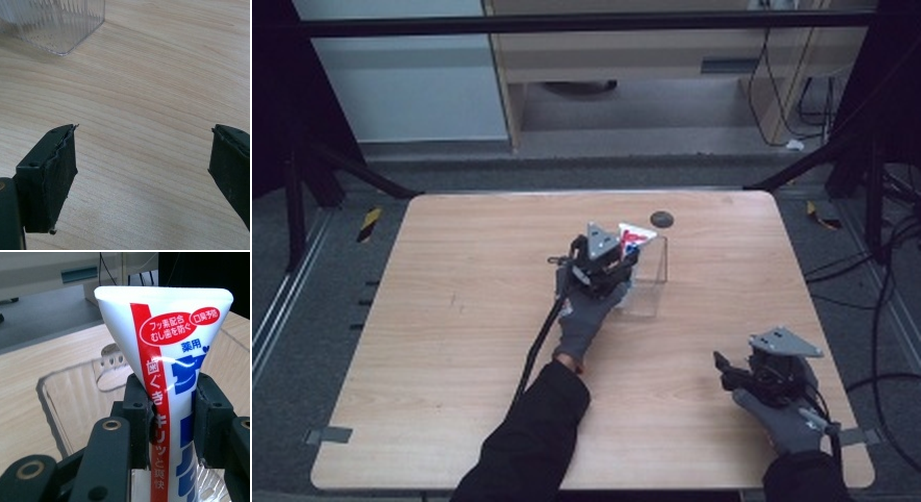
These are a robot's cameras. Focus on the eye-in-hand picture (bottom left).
**Question:** whether point (114, 443) is farther from the viewer than point (170, 424)
**Answer:** no

**Question:** whether point (104, 336) is farther from the viewer than the white toothpaste tube at (168, 350)
**Answer:** yes

**Question:** whether point (204, 409) is farther from the viewer than point (206, 264)
**Answer:** no

